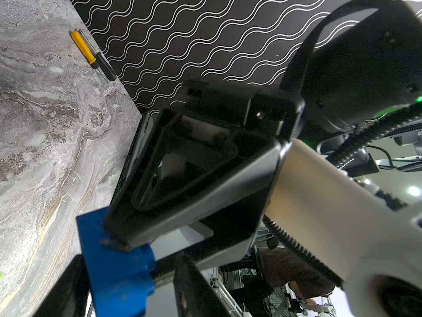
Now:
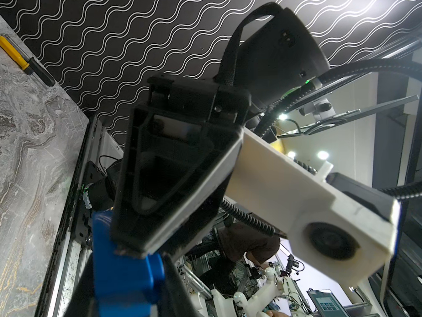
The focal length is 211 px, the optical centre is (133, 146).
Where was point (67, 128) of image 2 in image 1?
[122, 123]
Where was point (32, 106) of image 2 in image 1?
[94, 99]
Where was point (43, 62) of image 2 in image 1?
[107, 56]
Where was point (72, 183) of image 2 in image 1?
[120, 177]
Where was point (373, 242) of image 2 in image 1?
out of view
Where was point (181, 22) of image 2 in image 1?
[256, 24]
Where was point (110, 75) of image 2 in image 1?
[169, 74]
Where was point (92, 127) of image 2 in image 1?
[144, 123]
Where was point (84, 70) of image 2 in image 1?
[144, 67]
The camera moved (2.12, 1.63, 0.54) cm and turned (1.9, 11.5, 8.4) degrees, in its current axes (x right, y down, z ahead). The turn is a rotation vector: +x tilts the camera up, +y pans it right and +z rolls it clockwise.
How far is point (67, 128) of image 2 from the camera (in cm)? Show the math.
Same point in image 1: (122, 123)
Lens distortion: small
Without the rotation = (122, 123) rotated by (-1.9, -11.5, -8.4) degrees = (76, 134)
Parallax in x = 76 − 67 = 9 px, too small to triangulate
Depth by eye ≈ 54.0 cm
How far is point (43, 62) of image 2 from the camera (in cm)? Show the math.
Same point in image 1: (107, 56)
Lens distortion: small, but non-square pixels can throw off triangulation
Depth by eye ≈ 62.3 cm
